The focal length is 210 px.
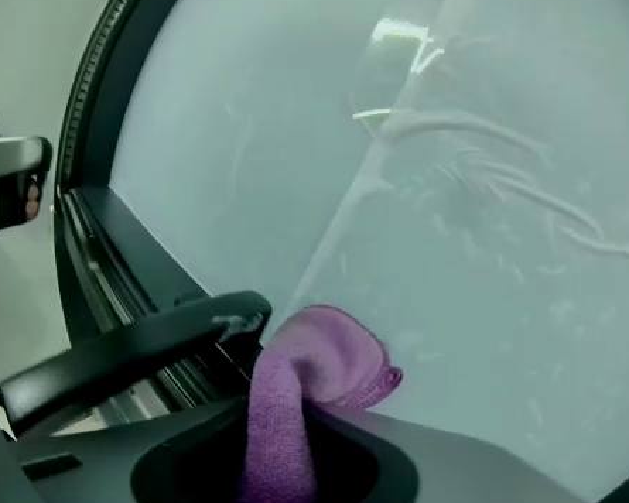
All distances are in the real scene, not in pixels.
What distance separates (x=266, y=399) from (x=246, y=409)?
0.036 ft

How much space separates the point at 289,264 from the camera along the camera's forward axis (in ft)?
0.492

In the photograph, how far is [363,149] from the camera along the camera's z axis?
0.414 feet

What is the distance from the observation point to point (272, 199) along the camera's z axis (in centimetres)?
15.3

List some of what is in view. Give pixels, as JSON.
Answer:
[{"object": "soft purple knit cloth", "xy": [315, 366]}]

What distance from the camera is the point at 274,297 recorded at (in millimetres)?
156

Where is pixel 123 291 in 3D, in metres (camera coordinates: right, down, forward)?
(-0.162, 0.028, 0.138)

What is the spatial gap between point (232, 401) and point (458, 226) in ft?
0.477

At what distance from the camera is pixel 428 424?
0.110m

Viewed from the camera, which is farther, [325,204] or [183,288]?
[183,288]

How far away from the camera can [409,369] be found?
11.9 centimetres

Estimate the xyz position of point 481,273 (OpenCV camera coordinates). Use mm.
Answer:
(91, 8, 104)

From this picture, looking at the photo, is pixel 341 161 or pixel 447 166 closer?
pixel 447 166

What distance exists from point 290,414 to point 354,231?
0.343ft

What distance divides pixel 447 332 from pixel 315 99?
0.550 ft

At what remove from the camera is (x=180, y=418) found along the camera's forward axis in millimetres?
55

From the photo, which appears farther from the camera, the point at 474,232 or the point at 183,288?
the point at 183,288

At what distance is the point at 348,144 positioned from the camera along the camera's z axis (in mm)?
129
